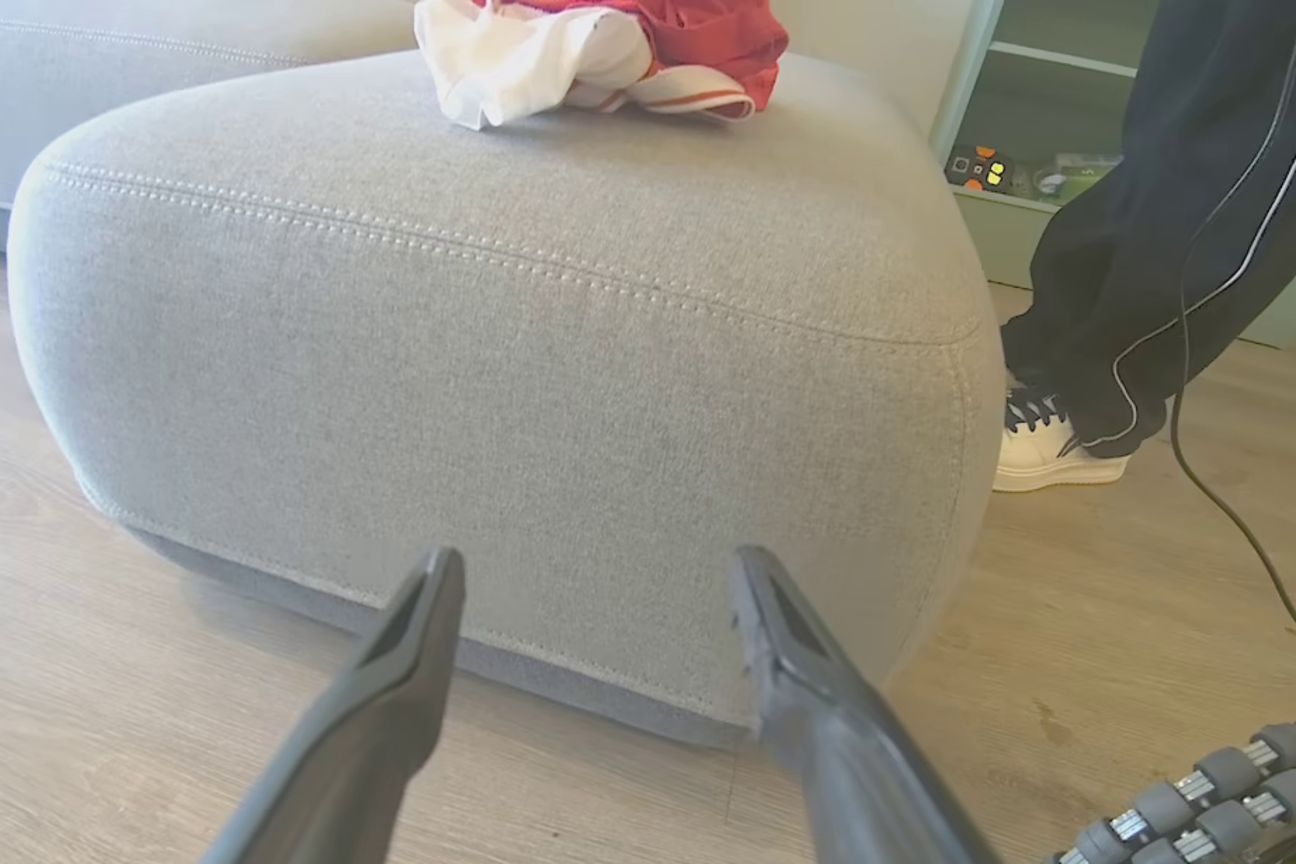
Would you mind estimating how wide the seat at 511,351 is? 32.1 centimetres.
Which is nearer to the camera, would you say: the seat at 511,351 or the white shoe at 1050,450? The seat.
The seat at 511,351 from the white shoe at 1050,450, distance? 78.9 centimetres.
